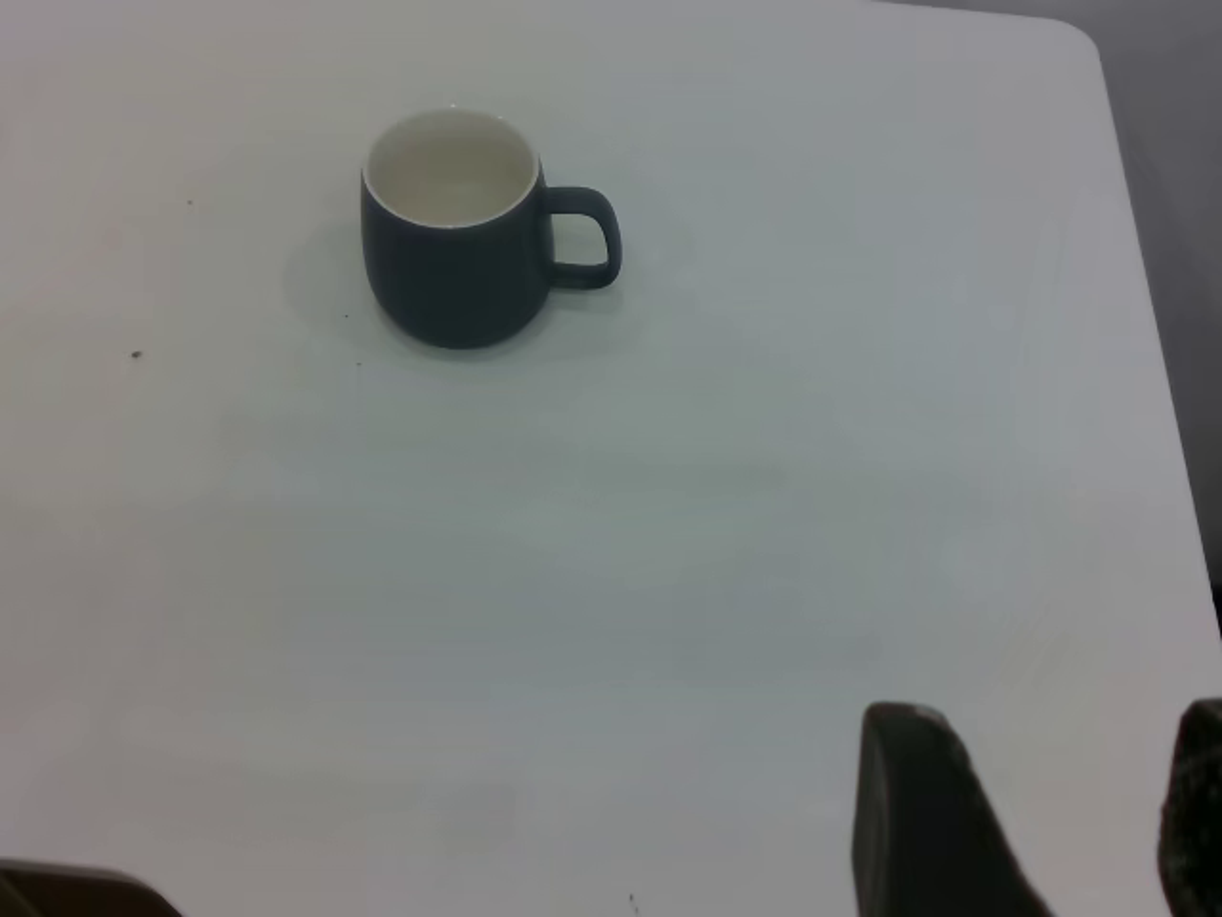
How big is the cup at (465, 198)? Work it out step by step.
Real span ≈ 10.8 cm
Endpoints: (420, 113), (529, 319)
Apparent span = √((529 − 420)² + (319 − 113)²) = 233 px
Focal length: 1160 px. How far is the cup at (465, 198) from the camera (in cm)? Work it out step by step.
Depth = focal length × real span ÷ apparent span = 1160 × 10.8 ÷ 233 = 53.8 cm
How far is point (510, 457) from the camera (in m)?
0.543
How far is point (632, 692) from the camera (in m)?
0.486
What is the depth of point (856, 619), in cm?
50.6
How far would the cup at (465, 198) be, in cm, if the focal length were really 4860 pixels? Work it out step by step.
Depth = focal length × real span ÷ apparent span = 4860 × 10.8 ÷ 233 = 225.3 cm
